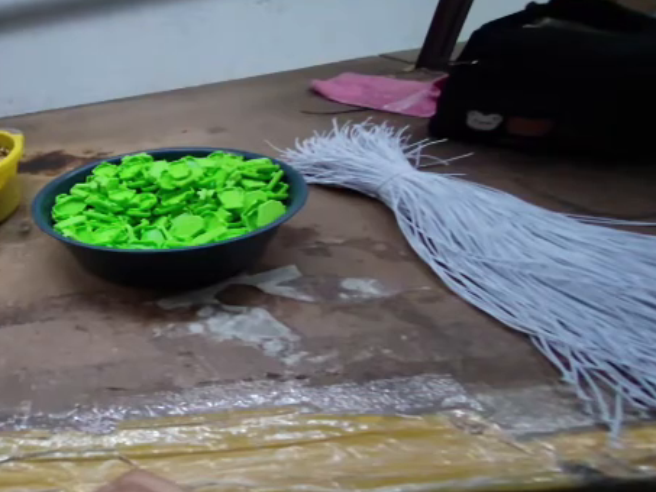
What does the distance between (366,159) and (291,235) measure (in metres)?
0.185

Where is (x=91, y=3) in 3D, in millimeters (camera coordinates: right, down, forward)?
(-874, -1373, 1719)

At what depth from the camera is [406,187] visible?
2.047ft

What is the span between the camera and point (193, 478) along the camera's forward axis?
0.295m

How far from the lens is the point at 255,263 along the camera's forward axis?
519mm

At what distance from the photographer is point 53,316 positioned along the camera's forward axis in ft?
1.295

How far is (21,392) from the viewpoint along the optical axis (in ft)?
1.027

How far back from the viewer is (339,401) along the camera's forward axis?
15.06 inches

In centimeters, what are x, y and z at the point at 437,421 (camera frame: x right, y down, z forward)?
(6.5, 15.9, 38.7)

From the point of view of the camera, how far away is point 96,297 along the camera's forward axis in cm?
43.0

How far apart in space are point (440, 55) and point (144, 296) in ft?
3.427

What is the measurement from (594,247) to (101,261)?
1.452ft

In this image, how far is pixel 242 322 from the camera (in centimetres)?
43.6

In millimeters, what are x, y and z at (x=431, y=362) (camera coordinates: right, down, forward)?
(69, 119, 437)

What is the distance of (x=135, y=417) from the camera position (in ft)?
1.062
